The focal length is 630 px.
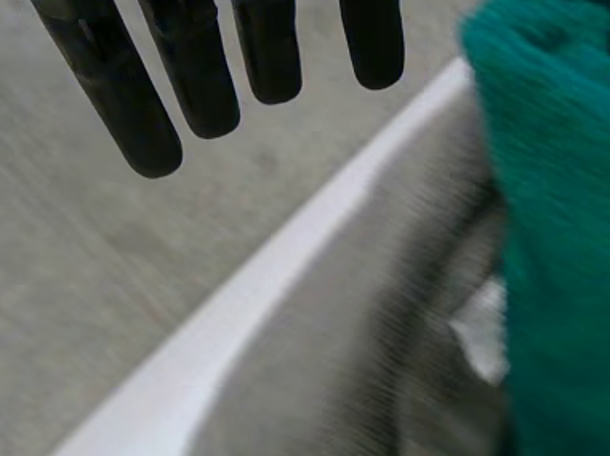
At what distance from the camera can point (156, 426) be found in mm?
522

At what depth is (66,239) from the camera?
67.9 centimetres

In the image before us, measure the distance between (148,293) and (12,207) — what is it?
6.26 inches

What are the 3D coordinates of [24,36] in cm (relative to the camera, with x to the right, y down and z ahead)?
(-27.8, -19.1, 67.3)

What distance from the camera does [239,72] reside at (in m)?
0.770

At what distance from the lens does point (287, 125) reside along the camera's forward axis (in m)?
0.795

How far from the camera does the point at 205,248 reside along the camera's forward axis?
0.743 metres

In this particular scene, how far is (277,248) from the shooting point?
2.355 ft

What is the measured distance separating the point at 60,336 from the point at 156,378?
0.387 ft

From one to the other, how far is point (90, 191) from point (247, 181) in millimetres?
176

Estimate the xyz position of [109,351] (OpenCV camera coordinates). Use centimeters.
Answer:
(-20.7, 13.3, 69.1)

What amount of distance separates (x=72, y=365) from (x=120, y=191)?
19.1cm

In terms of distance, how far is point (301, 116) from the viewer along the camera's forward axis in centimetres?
80.5

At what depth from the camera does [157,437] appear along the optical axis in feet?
1.628

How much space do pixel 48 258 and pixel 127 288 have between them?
0.083 metres

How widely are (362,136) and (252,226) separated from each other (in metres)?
0.198

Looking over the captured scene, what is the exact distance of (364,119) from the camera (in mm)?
846

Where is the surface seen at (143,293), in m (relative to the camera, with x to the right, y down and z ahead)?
(-0.175, 0.073, 0.709)
